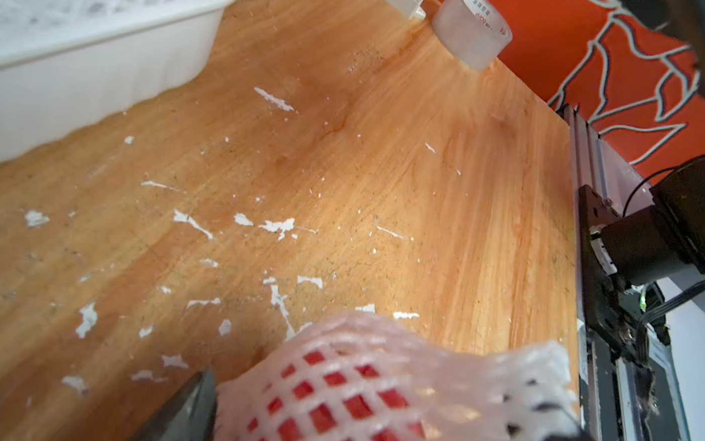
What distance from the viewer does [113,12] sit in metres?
0.12

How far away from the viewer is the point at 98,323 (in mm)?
134

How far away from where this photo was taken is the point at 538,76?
1.811 ft

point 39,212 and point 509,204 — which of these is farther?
point 509,204

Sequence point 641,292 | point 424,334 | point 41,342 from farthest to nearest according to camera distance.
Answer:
point 641,292 → point 424,334 → point 41,342

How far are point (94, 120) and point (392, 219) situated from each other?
0.17 m

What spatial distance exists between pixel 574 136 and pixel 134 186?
0.56 meters

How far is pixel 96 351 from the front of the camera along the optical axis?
0.13 metres

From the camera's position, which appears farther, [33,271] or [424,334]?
[424,334]

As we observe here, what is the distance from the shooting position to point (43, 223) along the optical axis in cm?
13.9

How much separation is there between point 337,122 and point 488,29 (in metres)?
0.26

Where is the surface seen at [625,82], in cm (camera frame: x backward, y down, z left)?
(-50.4, -20.4, -43.0)

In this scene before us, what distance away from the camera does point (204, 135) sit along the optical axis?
19.1cm

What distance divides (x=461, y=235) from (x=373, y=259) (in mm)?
88

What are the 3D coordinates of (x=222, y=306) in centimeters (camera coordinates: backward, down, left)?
(-15.8, 3.6, 5.8)

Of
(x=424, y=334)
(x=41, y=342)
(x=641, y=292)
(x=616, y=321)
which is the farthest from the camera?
(x=641, y=292)

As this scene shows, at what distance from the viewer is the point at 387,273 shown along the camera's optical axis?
211 mm

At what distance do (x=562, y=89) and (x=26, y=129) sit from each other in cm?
66.0

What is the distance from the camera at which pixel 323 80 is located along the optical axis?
0.27 m

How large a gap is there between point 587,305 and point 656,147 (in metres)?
0.42

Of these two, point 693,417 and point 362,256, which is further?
point 693,417

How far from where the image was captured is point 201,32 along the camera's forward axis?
0.523 feet

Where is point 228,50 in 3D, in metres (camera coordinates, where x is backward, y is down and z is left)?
(-0.229, -0.110, 0.085)
